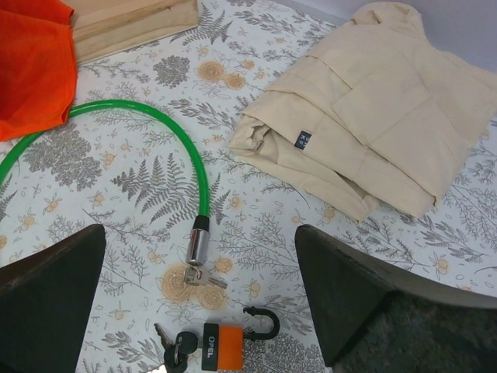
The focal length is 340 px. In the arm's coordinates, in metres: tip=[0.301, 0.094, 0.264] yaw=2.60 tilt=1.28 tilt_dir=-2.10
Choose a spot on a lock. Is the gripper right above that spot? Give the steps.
Lock: pixel (224, 337)
Spot straight below the gripper: (215, 295)
Offset right in the image ≈ 0.010 m
Offset up in the image ≈ -0.045 m
Image right, in the arm's axes = (cos(yaw), sin(yaw)) = (cos(2.60), sin(2.60)) = (-0.857, 0.516)
Image up, in the arm's axes = (-sin(yaw), cos(yaw)) = (-0.516, -0.857)
Move = offset right · image right + offset up · image up = 0.010 · (-0.857, 0.516) + (-0.045) · (-0.516, -0.857) = (0.015, 0.044) m
New position = tip + move = (0.301, 0.094) + (0.015, 0.044) = (0.316, 0.138) m
Length of the move = √(0.015² + 0.044²) = 0.046 m
Lined up (within 0.02 m)? 0.046 ≥ 0.02, so no
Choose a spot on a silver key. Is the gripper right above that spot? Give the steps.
Silver key: pixel (197, 276)
Spot straight below the gripper: (215, 295)
Offset right in the image ≈ -0.019 m
Offset up in the image ≈ 0.020 m
Image right, in the arm's axes = (cos(yaw), sin(yaw)) = (cos(2.60), sin(2.60)) = (-0.857, 0.516)
Image up, in the arm's axes = (-sin(yaw), cos(yaw)) = (-0.516, -0.857)
Move = offset right · image right + offset up · image up = -0.019 · (-0.857, 0.516) + 0.020 · (-0.516, -0.857) = (0.006, -0.027) m
New position = tip + move = (0.301, 0.094) + (0.006, -0.027) = (0.307, 0.067) m
Length of the move = √(0.006² + (-0.027)²) = 0.028 m
Lined up (within 0.02 m)? 0.028 ≥ 0.02, so no
